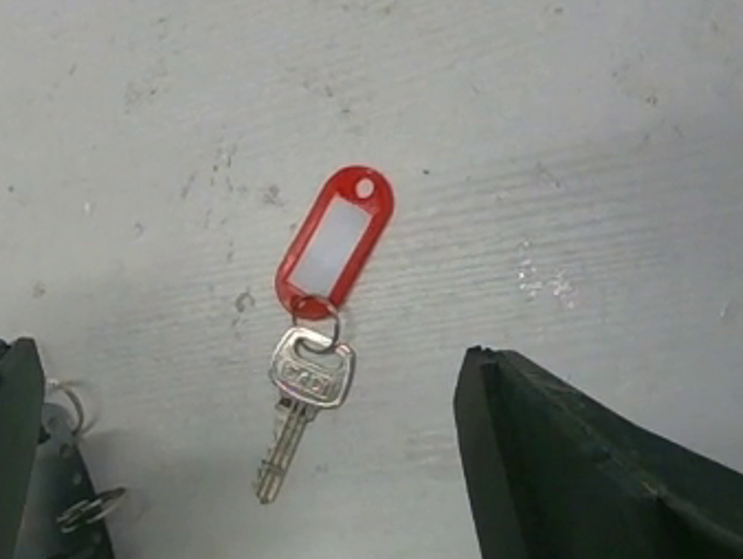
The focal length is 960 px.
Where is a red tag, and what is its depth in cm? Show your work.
Location: (350, 212)
Opposite edges: (295, 315), (373, 170)
Apparent span = √((373 − 295)² + (315 − 170)²) = 165 px
Real span ≈ 4.9 cm
Distance = focal length × real span ÷ apparent span = 960 × 4.9 ÷ 165 = 28.5 cm
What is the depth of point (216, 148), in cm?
30.8
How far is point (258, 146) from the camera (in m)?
0.302
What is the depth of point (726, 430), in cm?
23.9
